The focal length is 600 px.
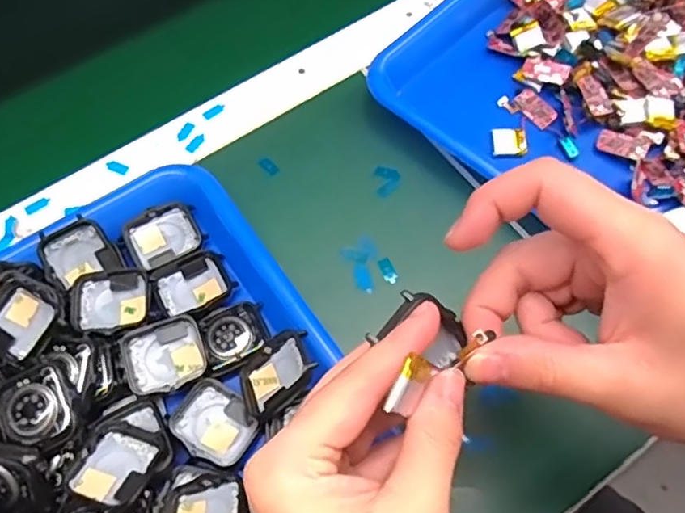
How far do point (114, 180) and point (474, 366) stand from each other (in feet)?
0.904

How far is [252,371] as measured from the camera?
32.5cm

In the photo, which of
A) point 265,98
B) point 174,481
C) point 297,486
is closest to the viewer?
point 297,486

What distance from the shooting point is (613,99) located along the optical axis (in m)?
0.398

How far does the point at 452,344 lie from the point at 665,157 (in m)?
0.227

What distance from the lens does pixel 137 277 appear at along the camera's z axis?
0.342 m

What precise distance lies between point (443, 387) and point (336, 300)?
0.610ft

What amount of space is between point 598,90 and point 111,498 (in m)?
0.375

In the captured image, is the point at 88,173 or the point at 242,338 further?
the point at 88,173

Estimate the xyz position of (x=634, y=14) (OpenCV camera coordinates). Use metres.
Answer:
(0.205, -0.170, 0.424)

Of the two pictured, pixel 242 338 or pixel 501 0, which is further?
pixel 501 0

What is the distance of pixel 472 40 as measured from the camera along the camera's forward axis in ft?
1.434

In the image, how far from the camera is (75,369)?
0.303 meters

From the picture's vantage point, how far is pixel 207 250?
35.6cm

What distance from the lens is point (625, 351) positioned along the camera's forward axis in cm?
21.2

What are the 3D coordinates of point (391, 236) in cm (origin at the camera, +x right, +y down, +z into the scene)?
(3.4, -1.4, 40.8)

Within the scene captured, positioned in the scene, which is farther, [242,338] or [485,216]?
[242,338]

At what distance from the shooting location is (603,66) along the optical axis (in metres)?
0.402

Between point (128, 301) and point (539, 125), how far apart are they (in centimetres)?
28.5

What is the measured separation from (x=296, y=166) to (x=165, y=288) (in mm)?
128

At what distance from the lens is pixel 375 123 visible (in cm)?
41.7

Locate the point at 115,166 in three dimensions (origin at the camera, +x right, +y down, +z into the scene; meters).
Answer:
(-0.153, -0.060, 0.396)

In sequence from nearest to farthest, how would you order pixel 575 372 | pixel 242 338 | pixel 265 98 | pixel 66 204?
pixel 575 372 < pixel 242 338 < pixel 66 204 < pixel 265 98
